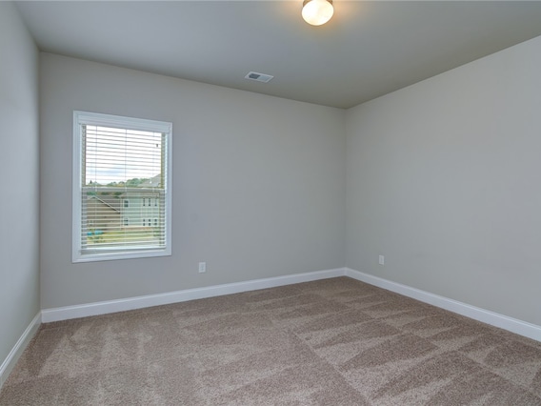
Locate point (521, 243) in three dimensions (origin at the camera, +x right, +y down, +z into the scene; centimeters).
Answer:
(235, 38, 268)

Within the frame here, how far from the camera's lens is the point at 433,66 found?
3164 millimetres

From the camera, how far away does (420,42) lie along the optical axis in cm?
269

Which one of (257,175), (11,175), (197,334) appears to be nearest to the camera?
(11,175)

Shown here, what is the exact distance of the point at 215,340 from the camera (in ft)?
8.73

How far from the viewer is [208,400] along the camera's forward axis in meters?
1.87

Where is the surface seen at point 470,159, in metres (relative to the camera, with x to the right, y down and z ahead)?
(2.15, -0.47, 3.10)

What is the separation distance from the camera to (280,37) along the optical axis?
2.67 m

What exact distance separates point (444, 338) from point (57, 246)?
3.87 meters

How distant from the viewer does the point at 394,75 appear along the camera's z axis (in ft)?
11.3

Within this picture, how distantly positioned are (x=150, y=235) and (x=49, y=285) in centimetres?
105

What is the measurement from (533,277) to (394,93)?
264cm

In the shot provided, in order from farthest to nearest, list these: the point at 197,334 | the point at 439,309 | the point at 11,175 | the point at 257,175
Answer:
the point at 257,175 → the point at 439,309 → the point at 197,334 → the point at 11,175

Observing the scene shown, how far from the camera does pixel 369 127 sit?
173 inches

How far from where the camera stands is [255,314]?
10.6 ft

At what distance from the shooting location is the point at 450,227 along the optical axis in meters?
3.31

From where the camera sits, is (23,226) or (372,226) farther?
(372,226)

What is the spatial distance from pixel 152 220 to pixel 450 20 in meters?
3.52

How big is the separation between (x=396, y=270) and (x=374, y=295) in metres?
0.48

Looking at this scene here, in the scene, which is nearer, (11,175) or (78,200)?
(11,175)

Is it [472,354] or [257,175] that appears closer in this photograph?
[472,354]

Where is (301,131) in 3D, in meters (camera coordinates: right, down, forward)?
(0.48, -1.09, 4.46)

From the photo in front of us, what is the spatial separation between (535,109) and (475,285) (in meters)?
1.79
